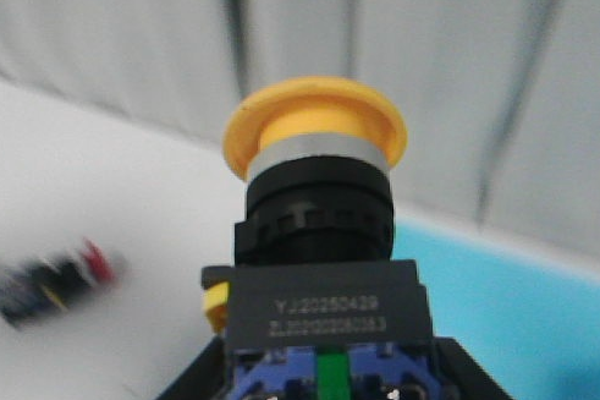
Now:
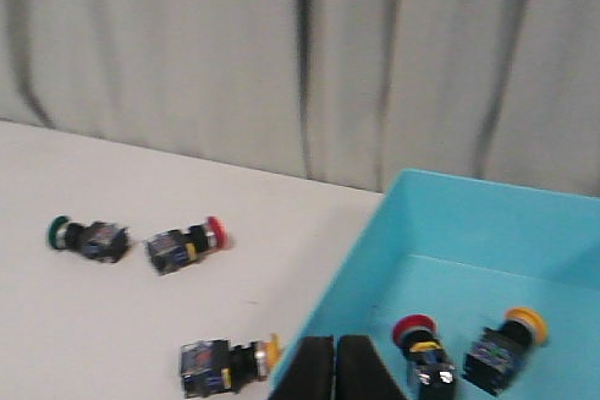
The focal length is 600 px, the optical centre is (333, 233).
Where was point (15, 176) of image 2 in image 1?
out of view
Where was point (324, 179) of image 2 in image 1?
hidden
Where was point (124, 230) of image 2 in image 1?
out of view
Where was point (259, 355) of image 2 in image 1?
out of view
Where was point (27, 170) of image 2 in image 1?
out of view
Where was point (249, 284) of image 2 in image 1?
[134, 355]
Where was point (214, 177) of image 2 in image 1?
[130, 152]
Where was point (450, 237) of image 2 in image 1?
hidden
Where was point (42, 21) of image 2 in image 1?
out of view
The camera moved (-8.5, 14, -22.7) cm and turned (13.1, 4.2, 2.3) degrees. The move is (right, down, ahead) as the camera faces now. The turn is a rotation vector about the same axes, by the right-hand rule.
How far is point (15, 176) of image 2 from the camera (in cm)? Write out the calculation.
Same point in image 1: out of view, so can't triangulate
Estimated depth ~ 80.7 cm
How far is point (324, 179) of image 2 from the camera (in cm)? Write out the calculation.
Same point in image 1: hidden, so can't triangulate
Estimated depth ~ 80.7 cm
